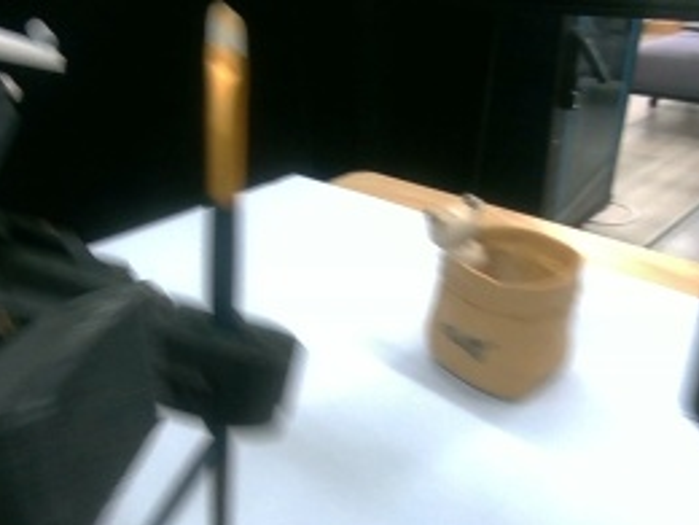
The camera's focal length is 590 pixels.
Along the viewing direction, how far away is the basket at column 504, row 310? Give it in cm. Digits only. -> 30.2
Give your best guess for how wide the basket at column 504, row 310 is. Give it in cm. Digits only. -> 7.3
